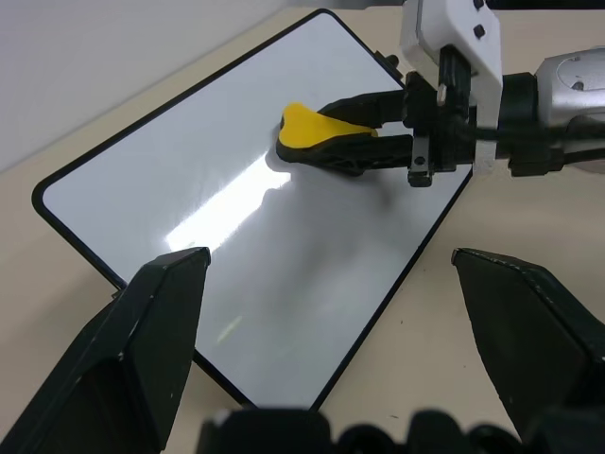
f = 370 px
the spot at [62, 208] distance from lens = 18.8 cm.
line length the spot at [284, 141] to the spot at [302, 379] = 14.8 cm.
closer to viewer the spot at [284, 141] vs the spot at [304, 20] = The spot at [284, 141].
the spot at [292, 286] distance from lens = 23.1 cm.
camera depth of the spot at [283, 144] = 24.1 cm.
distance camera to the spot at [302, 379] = 21.7 cm.
